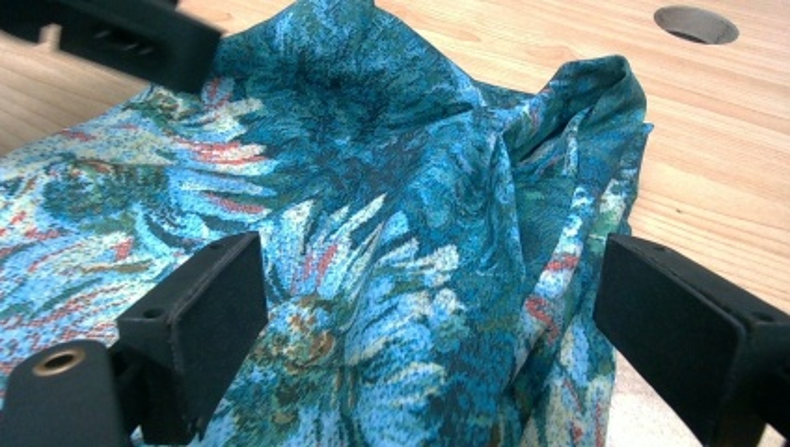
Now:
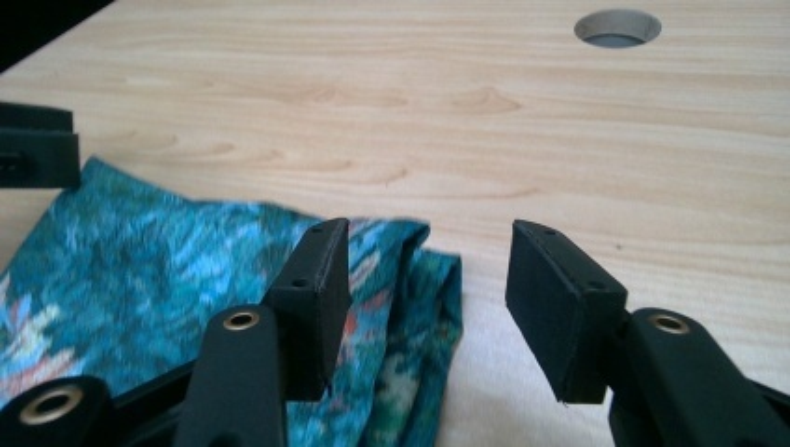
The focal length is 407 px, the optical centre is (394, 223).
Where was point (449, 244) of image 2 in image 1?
hidden
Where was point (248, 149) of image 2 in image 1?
hidden
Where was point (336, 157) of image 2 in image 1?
hidden
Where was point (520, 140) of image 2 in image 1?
hidden
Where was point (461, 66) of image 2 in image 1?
[538, 21]
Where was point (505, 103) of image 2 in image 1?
hidden
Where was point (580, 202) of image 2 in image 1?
[645, 165]
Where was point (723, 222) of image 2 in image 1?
[780, 211]
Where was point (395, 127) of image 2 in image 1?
[467, 59]
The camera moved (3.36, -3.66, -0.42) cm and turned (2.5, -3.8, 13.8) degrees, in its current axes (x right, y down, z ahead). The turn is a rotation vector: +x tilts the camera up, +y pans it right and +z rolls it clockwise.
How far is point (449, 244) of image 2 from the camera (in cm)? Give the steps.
Match in image 1: hidden, so can't triangulate
Estimated depth ~ 17.8 cm
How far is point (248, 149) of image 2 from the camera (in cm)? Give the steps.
Match in image 1: hidden, so can't triangulate
Estimated depth ~ 24.9 cm
